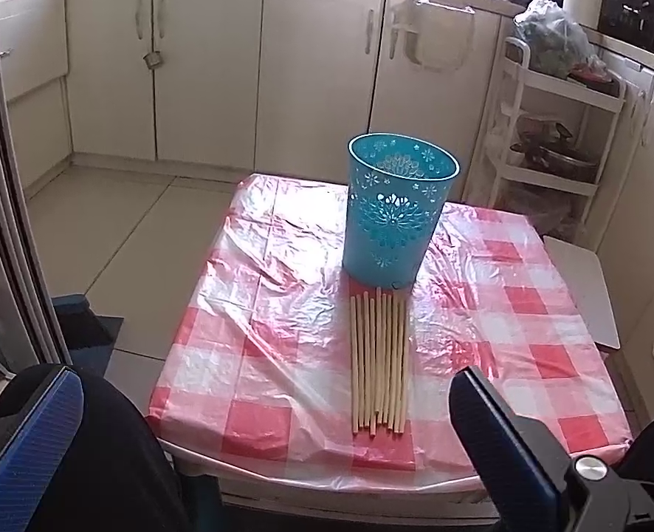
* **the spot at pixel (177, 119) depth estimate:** 1.44 metres
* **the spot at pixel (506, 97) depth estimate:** 1.23 metres
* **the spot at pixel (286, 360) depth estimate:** 0.44 metres
